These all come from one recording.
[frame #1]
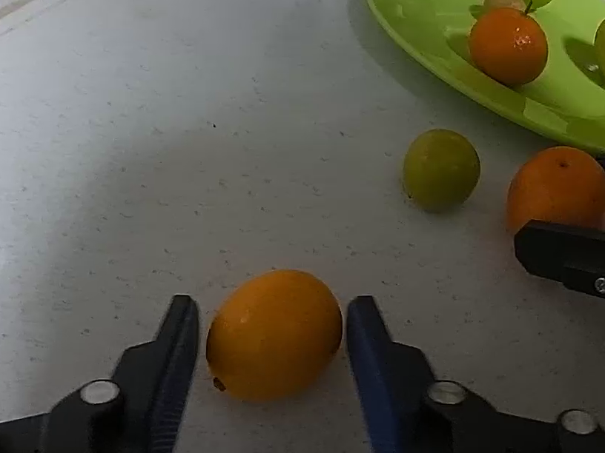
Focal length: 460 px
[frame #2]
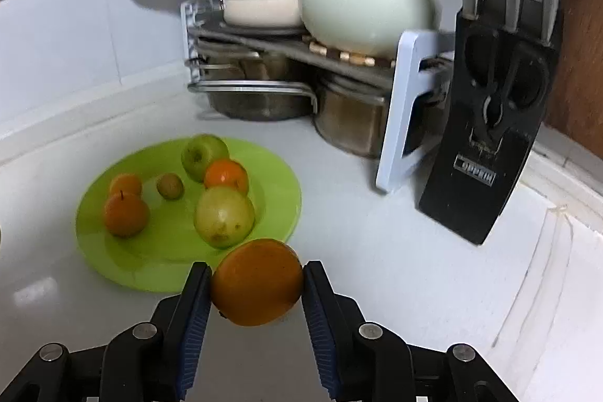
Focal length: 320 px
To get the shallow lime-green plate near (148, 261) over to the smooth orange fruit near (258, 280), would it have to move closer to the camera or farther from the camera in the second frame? closer
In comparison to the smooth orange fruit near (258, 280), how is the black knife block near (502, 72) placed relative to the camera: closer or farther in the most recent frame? farther
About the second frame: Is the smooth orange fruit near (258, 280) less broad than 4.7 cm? yes
